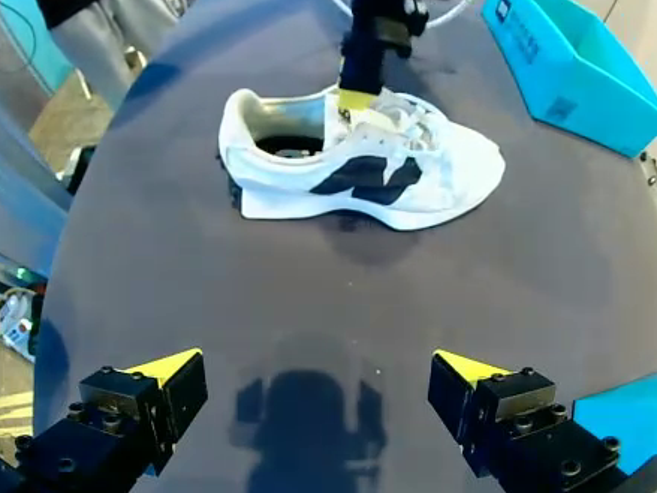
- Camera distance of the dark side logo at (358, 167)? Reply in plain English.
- Seen from the camera, the dark side logo at (358, 167) lies at a depth of 0.25m.
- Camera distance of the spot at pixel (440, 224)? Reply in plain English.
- Seen from the camera, the spot at pixel (440, 224) lies at a depth of 0.32m.
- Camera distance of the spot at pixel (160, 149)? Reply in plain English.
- Seen from the camera, the spot at pixel (160, 149) lies at a depth of 0.34m.
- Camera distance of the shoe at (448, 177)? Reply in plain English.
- Seen from the camera, the shoe at (448, 177) lies at a depth of 0.28m.
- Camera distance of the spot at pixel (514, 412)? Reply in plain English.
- Seen from the camera, the spot at pixel (514, 412) lies at a depth of 0.06m.
